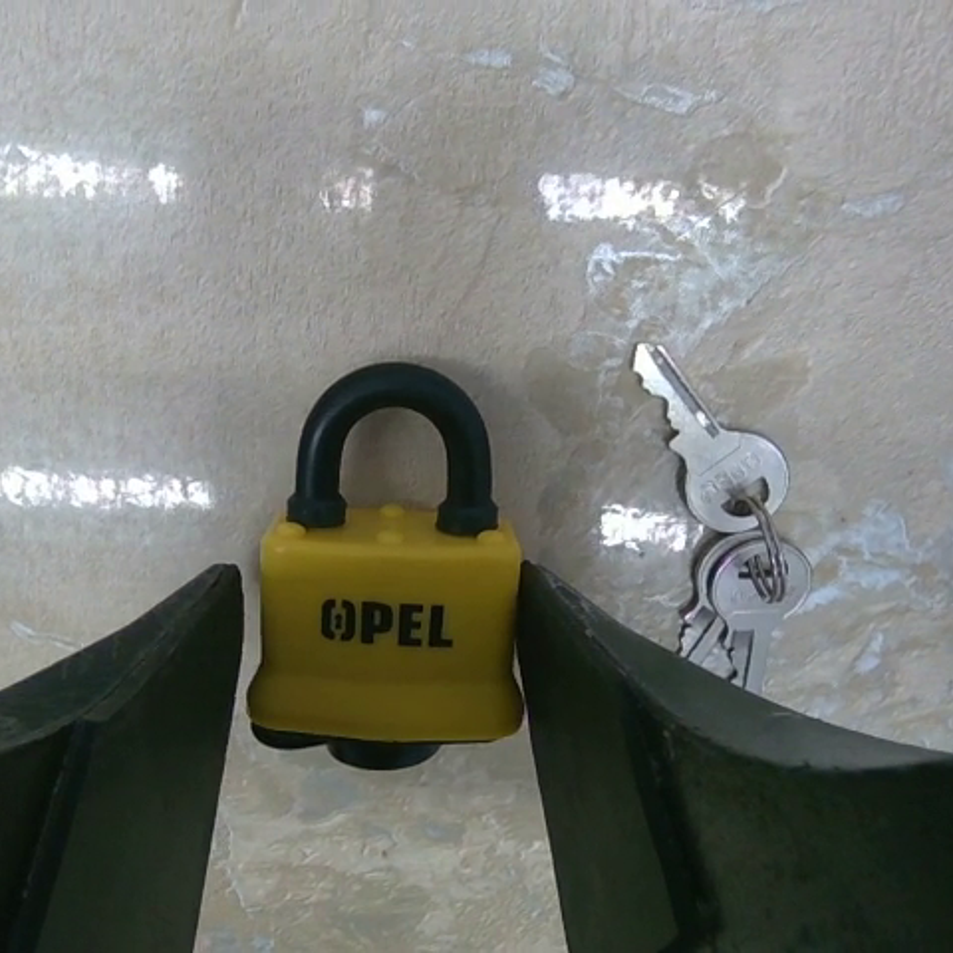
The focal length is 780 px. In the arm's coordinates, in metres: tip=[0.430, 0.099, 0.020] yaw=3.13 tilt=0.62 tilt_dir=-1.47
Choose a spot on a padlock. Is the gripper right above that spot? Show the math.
Padlock: pixel (390, 600)
Where the gripper would land: (377, 582)
Error right in the image ≈ 0.004 m
Error up in the image ≈ 0.005 m (as if seen from straight overhead; perspective puts the point's pixel below the landing spot)
Image right, in the arm's axes = (cos(yaw), sin(yaw)) = (cos(3.13), sin(3.13)) = (-1.000, 0.012)
Image up, in the arm's axes = (-sin(yaw), cos(yaw)) = (-0.012, -1.000)
Move = error right × image right + error up × image up = 0.004 × (-1.000, 0.012) + 0.005 × (-0.012, -1.000) = (-0.004, -0.005) m
Goal = tip + move = (0.430, 0.099) + (-0.004, -0.005) = (0.426, 0.094) m
Length of the move = √((-0.004)² + (-0.005)²) = 0.006 m
Lined up (within 0.02 m)? 0.006 < 0.02, so yes
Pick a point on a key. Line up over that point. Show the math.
Key: pixel (729, 461)
Where the gripper would land: (377, 582)
Error right in the image ≈ 0.065 m
Error up in the image ≈ 0.024 m
Image right, in the arm's axes = (cos(yaw), sin(yaw)) = (cos(3.13), sin(3.13)) = (-1.000, 0.012)
Image up, in the arm's axes = (-sin(yaw), cos(yaw)) = (-0.012, -1.000)
Move = error right × image right + error up × image up = 0.065 × (-1.000, 0.012) + 0.024 × (-0.012, -1.000) = (-0.065, -0.023) m
Goal = tip + move = (0.430, 0.099) + (-0.065, -0.023) = (0.365, 0.076) m
Length of the move = √((-0.065)² + (-0.023)²) = 0.069 m
Lined up already (within 0.02 m)? 0.069 ≥ 0.02, so no
